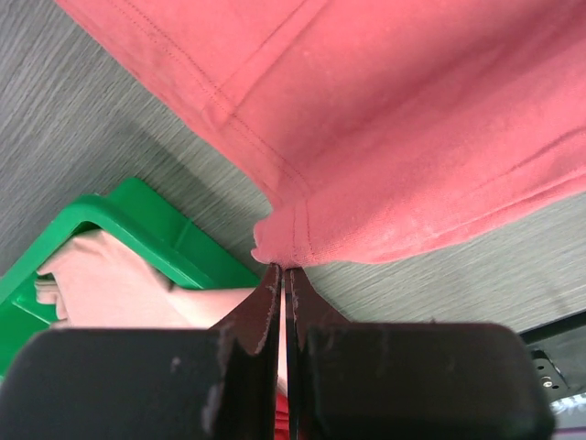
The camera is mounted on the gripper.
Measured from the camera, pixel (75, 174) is 10.2 in away.
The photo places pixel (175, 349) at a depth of 1.3 in.
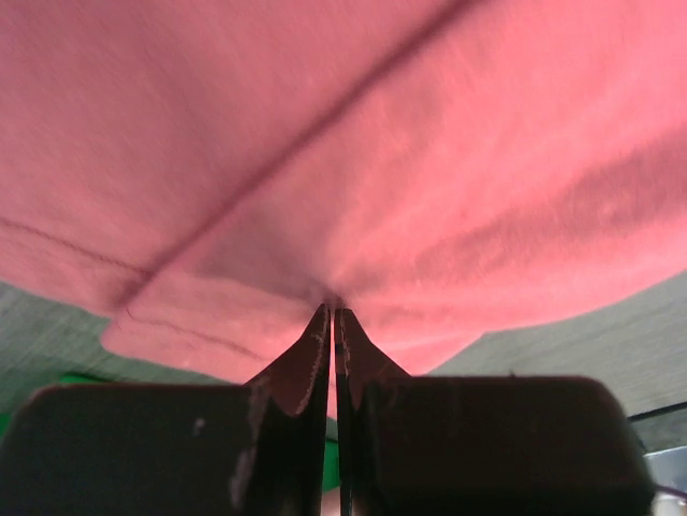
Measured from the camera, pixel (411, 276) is 5.5 in away.
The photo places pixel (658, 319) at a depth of 7.5 in.
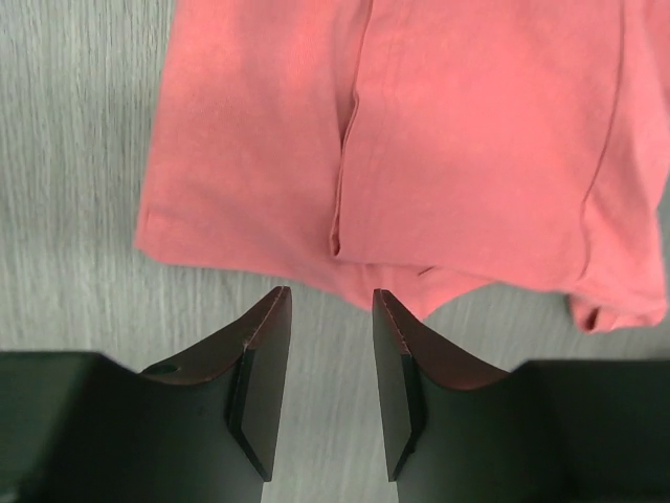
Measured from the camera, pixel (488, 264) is 10.2 in away.
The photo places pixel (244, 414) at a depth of 3.1 in.
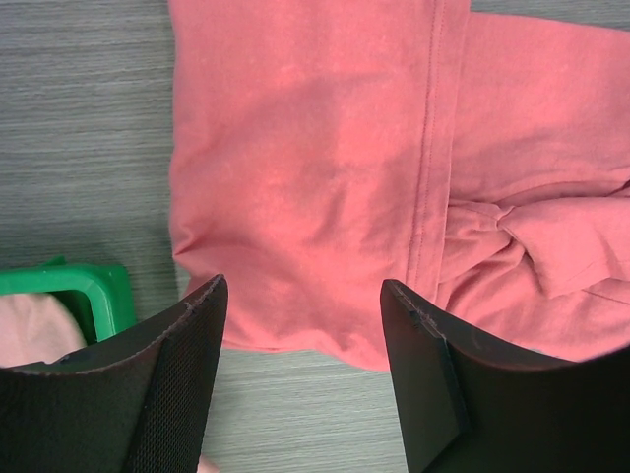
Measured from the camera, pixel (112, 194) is 10.0 in away.
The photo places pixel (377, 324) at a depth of 10.2 in.
